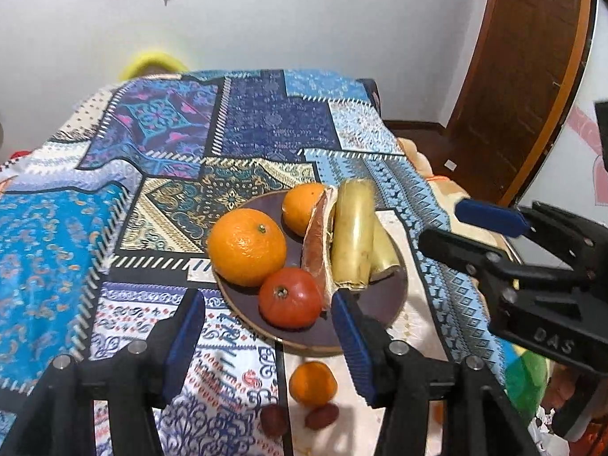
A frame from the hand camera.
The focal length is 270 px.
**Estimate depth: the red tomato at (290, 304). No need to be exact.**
0.19 meters or so.

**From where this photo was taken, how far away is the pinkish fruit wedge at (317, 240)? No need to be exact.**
That's 0.23 meters.

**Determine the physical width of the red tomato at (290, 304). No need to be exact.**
I'd estimate 0.05 meters.

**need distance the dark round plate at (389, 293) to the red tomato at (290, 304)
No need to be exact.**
It's about 0.12 meters.

